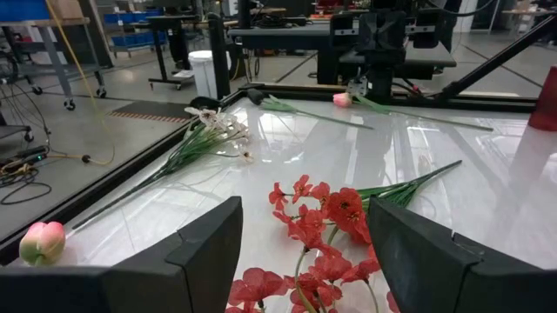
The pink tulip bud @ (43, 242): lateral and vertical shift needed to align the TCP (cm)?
left by 24.2 and down by 11.4
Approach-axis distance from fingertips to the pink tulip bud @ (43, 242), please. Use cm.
13.1
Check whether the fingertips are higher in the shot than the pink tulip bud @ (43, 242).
yes
